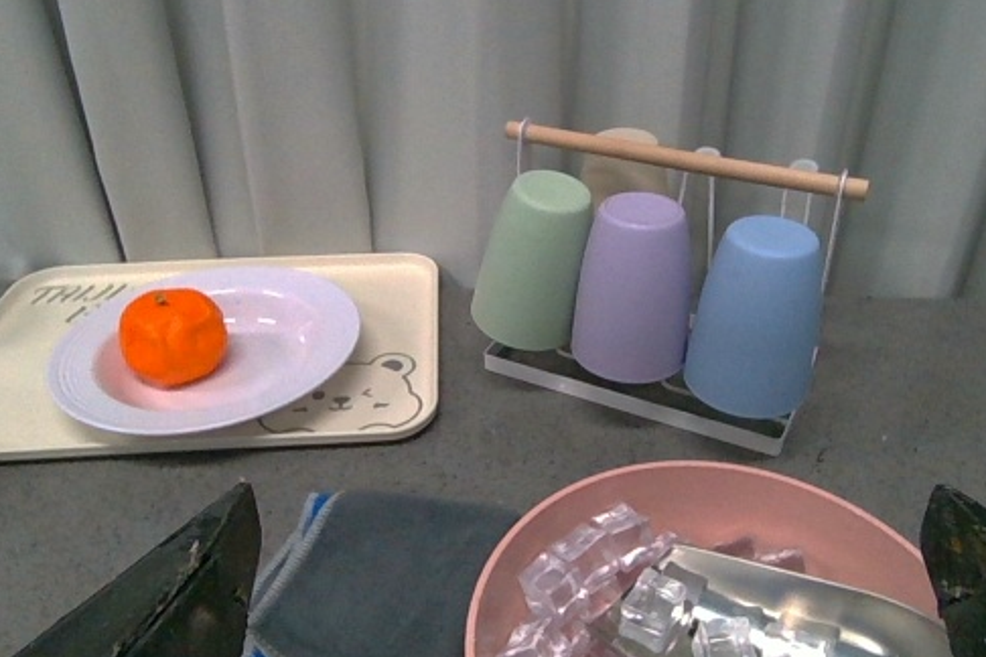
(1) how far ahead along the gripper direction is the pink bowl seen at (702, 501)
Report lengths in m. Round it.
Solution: 0.22 m
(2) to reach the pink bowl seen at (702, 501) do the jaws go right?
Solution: yep
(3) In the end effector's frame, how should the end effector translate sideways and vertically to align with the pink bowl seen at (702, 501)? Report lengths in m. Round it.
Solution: 0.08 m to the right; 0.20 m down
